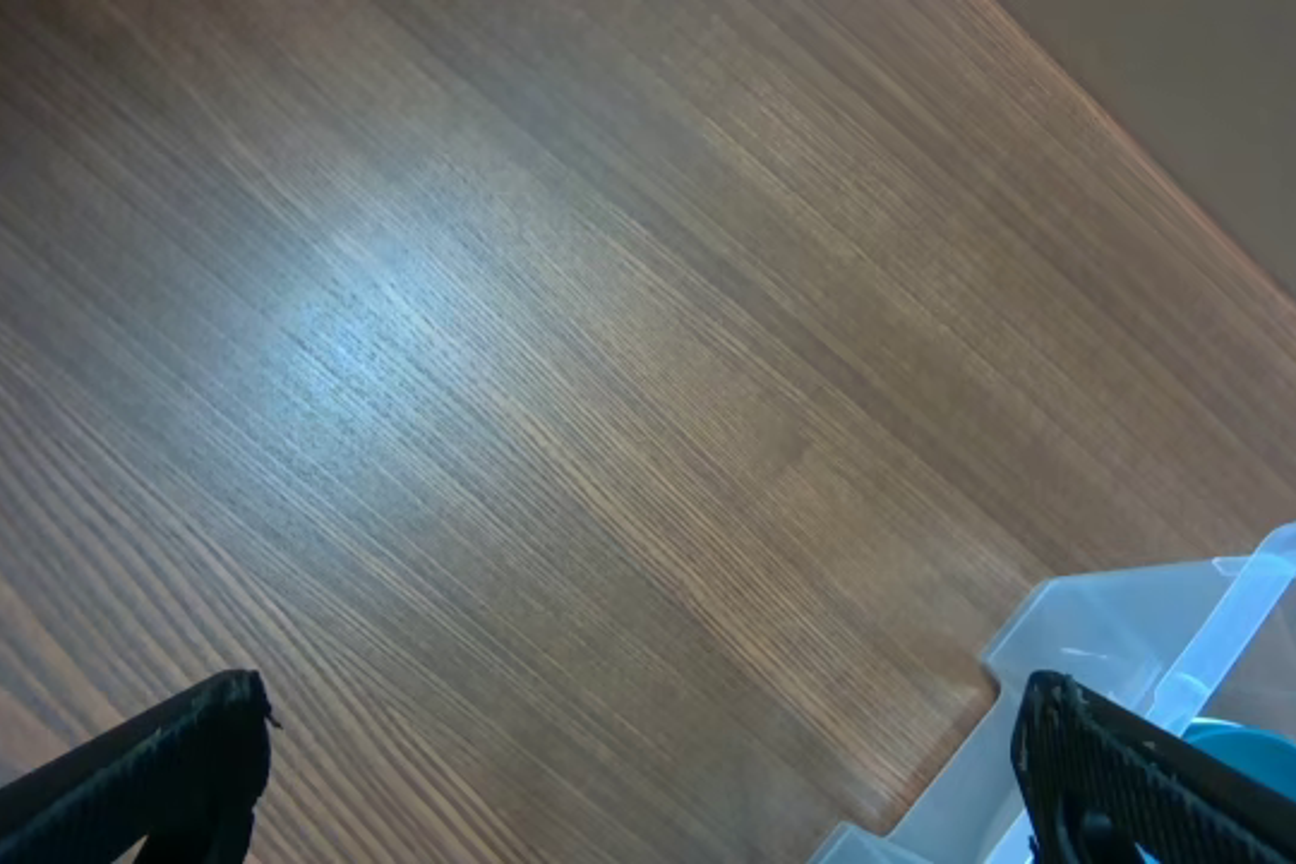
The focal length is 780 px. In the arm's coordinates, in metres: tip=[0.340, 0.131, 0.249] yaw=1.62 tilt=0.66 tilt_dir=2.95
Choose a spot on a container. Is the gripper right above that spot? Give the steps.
Container: pixel (1126, 637)
Where the gripper would land: (536, 612)
Error right in the picture ~ 0.272 m
Error up in the picture ~ -0.009 m
Picture right, in the arm's axes = (cos(yaw), sin(yaw)) = (cos(1.62), sin(1.62)) = (-0.049, 0.999)
Picture up, in the arm's axes = (-sin(yaw), cos(yaw)) = (-0.999, -0.049)
Move = error right * picture right + error up * picture up = 0.272 * (-0.049, 0.999) + (-0.009) * (-0.999, -0.049) = (-0.004, 0.272) m
Target = tip + move = (0.340, 0.131) + (-0.004, 0.272) = (0.336, 0.403) m
Length of the move = sqrt((-0.004)**2 + 0.272**2) = 0.272 m
Lined up (within 0.02 m)? 0.272 >= 0.02, so no
